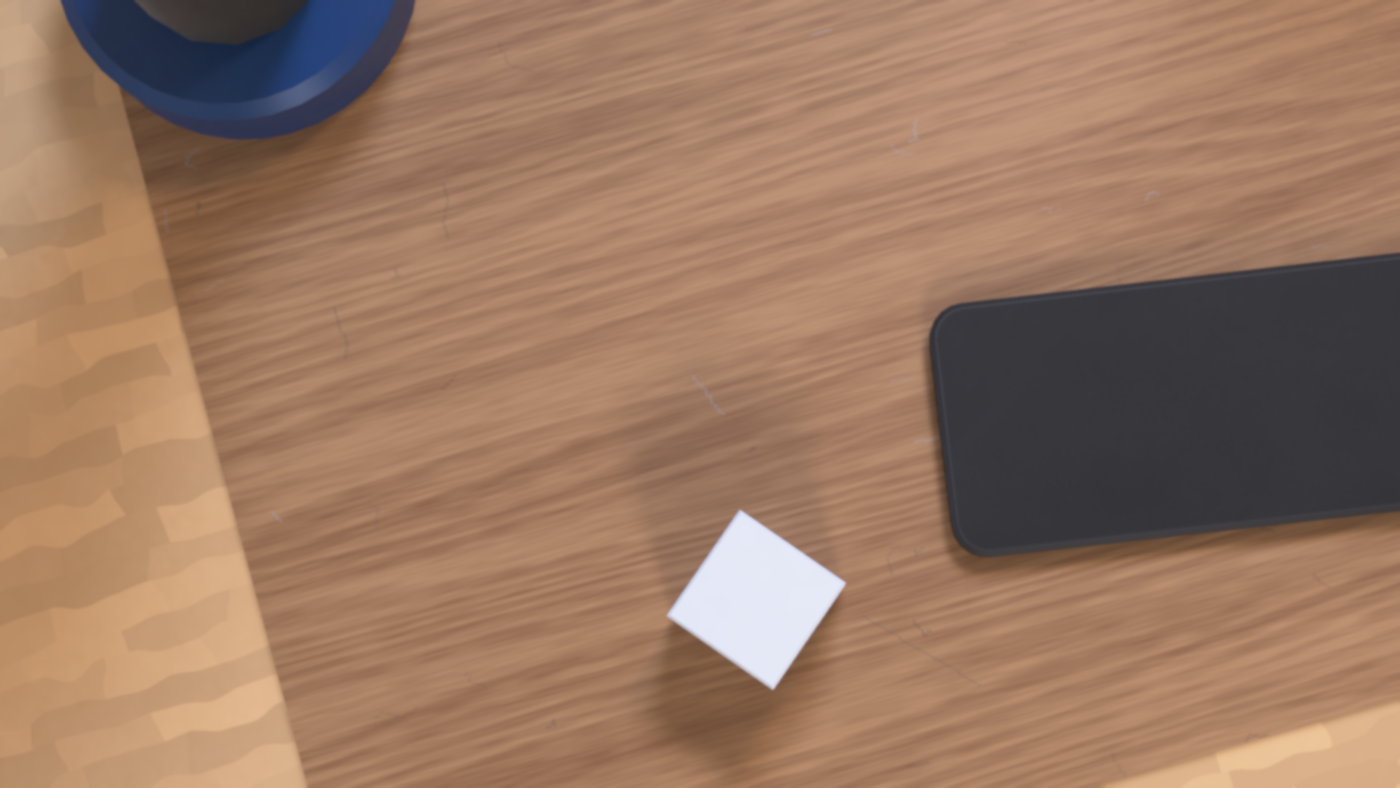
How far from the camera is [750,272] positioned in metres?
0.767

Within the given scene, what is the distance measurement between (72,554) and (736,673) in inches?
7.43

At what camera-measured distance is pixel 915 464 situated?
76.0cm

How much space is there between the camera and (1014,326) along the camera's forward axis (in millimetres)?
754

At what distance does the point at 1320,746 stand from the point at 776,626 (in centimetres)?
15.6

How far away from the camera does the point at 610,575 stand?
0.760 metres

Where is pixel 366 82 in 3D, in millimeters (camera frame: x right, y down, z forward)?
(-93, -87, 766)

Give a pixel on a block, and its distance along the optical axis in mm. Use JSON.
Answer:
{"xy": [756, 599], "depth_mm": 724}

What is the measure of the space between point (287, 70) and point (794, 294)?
15.2 cm

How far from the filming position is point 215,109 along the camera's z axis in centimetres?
74.3

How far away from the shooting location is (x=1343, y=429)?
2.454ft

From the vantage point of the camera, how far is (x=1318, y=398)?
0.749 m

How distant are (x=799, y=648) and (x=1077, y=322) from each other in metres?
0.120

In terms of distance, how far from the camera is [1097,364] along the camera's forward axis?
0.752 metres

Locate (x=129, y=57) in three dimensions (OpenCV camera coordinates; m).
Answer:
(-0.155, -0.091, 0.744)
